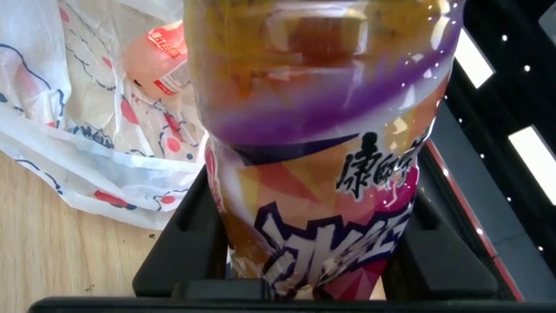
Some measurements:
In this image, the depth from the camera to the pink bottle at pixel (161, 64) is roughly 29 cm.
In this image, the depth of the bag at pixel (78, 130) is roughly 20 cm.
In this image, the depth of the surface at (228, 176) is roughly 7 cm.
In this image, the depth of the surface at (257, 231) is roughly 7 cm.
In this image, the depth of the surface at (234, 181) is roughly 7 cm.
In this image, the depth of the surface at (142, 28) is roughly 34 cm.
